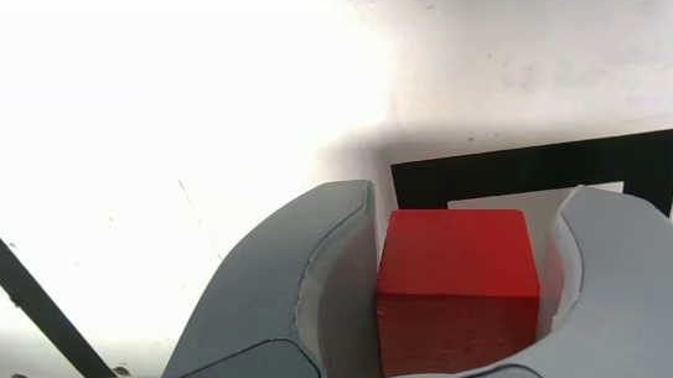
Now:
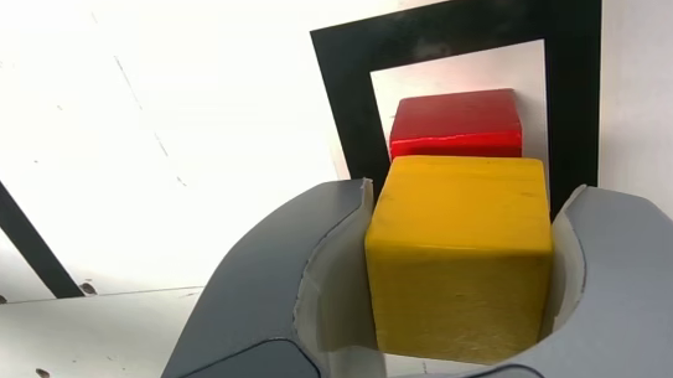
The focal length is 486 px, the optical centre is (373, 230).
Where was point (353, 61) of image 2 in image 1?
[431, 192]
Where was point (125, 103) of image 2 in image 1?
[182, 217]
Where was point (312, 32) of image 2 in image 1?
[394, 165]
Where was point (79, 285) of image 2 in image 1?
[112, 368]
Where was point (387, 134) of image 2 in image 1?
hidden
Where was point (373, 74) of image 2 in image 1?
[450, 204]
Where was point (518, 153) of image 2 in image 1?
hidden
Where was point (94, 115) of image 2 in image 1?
[146, 226]
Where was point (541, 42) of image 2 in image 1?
[620, 184]
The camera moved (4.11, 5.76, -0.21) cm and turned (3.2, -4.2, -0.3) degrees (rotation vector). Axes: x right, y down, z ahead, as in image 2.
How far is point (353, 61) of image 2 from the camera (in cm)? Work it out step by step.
Match in image 1: (431, 192)
Lens distortion: small
With the camera's turn undone = (431, 192) rotated by (-3.2, 4.2, 0.3) degrees = (467, 219)
Parallax in y = 219 - 61 = 158 px
Pixels from centre = 219 - 230 = -11 px
Depth = (focal length · move down - pixels from centre · move ahead) / parallax = (486 · 5.76 - (-11) · (-0.21)) / 158 = (2799.36 - 2.31) / 158 = 2797.05 / 158 = 17.7 cm
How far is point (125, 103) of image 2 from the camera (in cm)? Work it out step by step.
Match in image 1: (182, 217)
Lens distortion: small
With the camera's turn undone = (182, 217) rotated by (-3.2, 4.2, 0.3) degrees = (222, 243)
Parallax in y = 243 - 103 = 140 px
Pixels from centre = 243 - 230 = 13 px
Depth = (focal length · move down - pixels from centre · move ahead) / parallax = (486 · 5.76 - 13 · (-0.21)) / 140 = (2799.36 - (-2.73)) / 140 = 2802.09 / 140 = 20.0 cm
